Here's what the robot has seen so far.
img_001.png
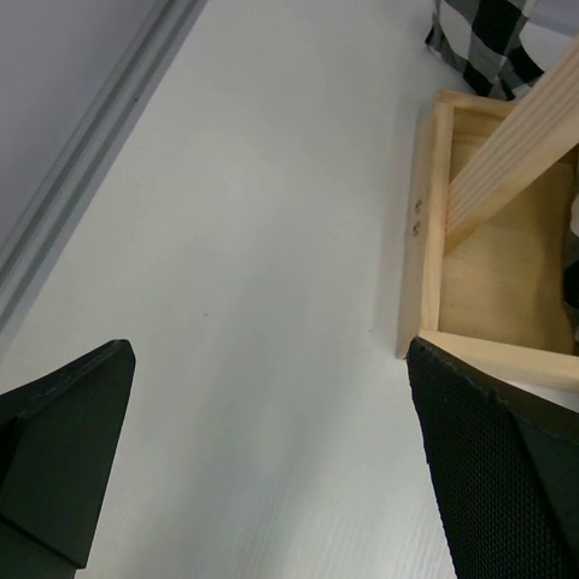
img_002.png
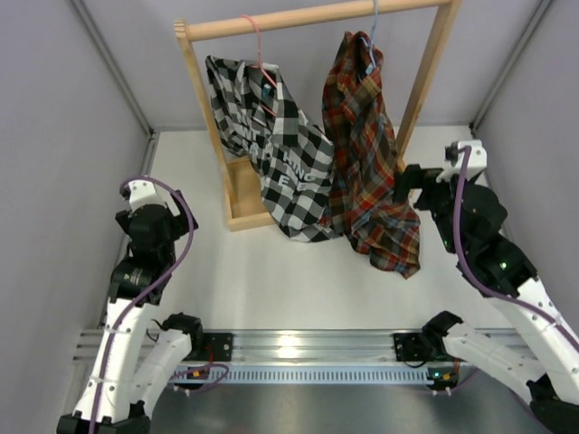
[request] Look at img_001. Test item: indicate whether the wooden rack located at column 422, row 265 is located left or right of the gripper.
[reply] Right.
